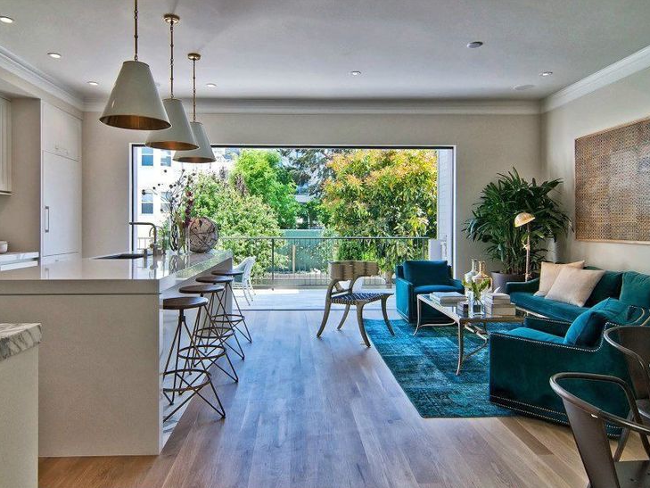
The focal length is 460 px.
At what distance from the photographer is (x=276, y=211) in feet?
37.3

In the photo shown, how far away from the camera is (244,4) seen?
342 centimetres

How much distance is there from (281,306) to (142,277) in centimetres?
449

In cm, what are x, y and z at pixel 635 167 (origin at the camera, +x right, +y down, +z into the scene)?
(309, -76, 455)

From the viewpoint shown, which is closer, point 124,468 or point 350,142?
point 124,468

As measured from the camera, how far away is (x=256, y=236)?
901cm

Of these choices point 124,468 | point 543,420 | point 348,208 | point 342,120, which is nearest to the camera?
point 124,468

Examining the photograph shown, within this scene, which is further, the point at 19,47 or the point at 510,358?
the point at 19,47

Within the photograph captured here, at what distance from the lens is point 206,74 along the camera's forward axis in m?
5.03

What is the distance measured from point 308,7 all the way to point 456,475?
3260mm

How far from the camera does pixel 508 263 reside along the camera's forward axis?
230 inches

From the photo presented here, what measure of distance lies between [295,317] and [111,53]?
3598 mm

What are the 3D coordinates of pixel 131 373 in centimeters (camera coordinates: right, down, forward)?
(-101, 67, 238)

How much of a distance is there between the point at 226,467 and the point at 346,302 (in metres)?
2.53

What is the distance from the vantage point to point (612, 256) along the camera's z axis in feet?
16.1

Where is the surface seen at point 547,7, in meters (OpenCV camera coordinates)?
(1.69, -1.79, 3.47)

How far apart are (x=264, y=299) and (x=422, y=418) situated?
197 inches

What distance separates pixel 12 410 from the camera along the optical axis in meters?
1.07

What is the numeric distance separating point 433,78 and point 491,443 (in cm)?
401

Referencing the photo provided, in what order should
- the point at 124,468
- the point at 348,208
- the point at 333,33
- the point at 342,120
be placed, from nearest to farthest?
the point at 124,468 → the point at 333,33 → the point at 342,120 → the point at 348,208

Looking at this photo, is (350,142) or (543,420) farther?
(350,142)

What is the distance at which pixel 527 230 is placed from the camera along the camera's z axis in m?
5.55

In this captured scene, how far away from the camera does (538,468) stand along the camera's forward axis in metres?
2.22
